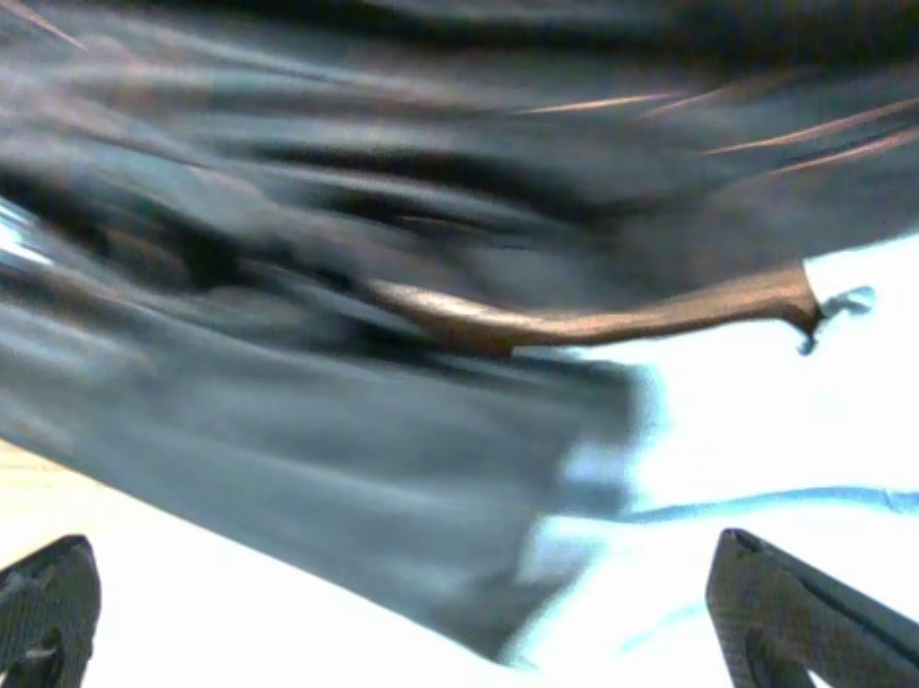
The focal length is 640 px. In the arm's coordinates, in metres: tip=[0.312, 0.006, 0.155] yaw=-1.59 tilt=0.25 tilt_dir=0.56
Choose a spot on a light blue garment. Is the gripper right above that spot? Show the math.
Light blue garment: at (847, 451)
Where the gripper would land: (457, 347)
Gap right in the picture ~ 0.148 m
Gap up in the picture ~ -0.033 m
Picture right, in the arm's axes = (cos(yaw), sin(yaw)) = (cos(-1.59), sin(-1.59)) = (-0.019, -1.000)
Picture up, in the arm's axes = (-sin(yaw), cos(yaw)) = (1.000, -0.019)
Move = gap right * picture right + gap up * picture up = 0.148 * (-0.019, -1.000) + (-0.033) * (1.000, -0.019) = (-0.036, -0.147) m
New position = tip + move = (0.312, 0.006) + (-0.036, -0.147) = (0.276, -0.141) m
Length of the move = sqrt((-0.036)**2 + (-0.147)**2) = 0.151 m
Lined up (within 0.02 m)? 0.151 >= 0.02, so no
